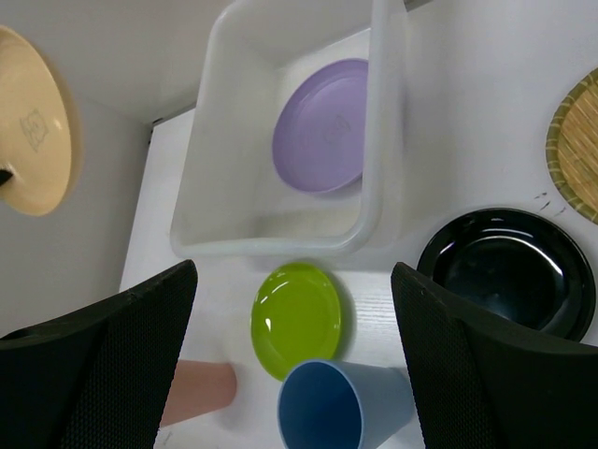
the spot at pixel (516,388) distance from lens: 61 millimetres
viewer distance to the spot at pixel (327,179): 509 millimetres
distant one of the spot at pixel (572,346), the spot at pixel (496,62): the spot at pixel (496,62)
